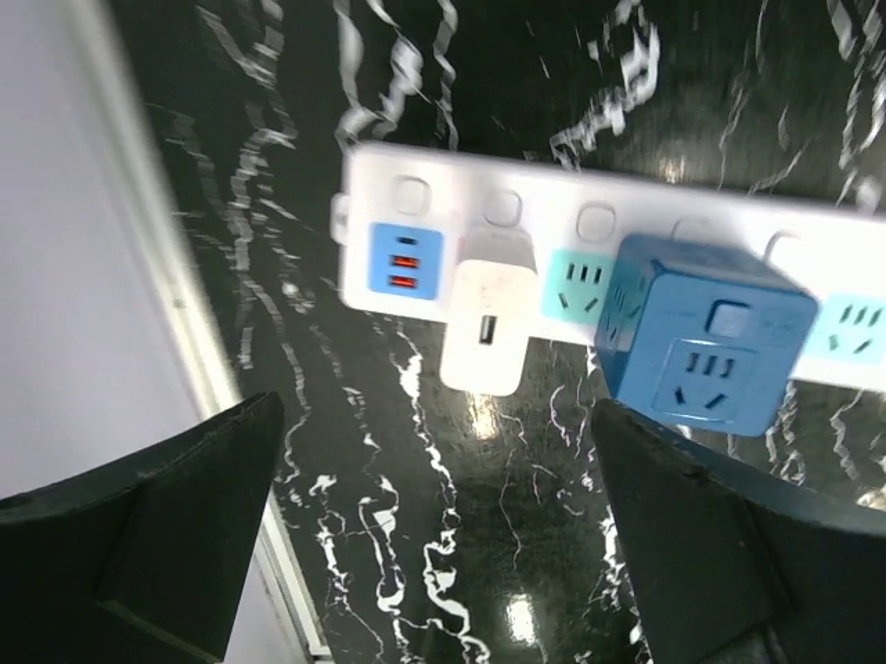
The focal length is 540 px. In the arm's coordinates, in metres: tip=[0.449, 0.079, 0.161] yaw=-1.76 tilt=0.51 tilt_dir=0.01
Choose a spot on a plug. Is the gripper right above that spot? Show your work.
Plug: pixel (493, 303)
Where the gripper would land: (457, 328)
Gap right in the image ~ 0.013 m
Gap up in the image ~ 0.011 m
Image right, in the arm's axes = (cos(yaw), sin(yaw)) = (cos(-1.76), sin(-1.76)) = (-0.188, -0.982)
Image up, in the arm's axes = (-sin(yaw), cos(yaw)) = (0.982, -0.188)
Move = gap right * image right + gap up * image up = 0.013 * (-0.188, -0.982) + 0.011 * (0.982, -0.188) = (0.008, -0.015) m
Goal = tip + move = (0.449, 0.079) + (0.008, -0.015) = (0.457, 0.064) m
Distance to move = sqrt(0.008**2 + (-0.015)**2) = 0.017 m
Lined up (within 0.02 m)? 0.017 < 0.02, so yes
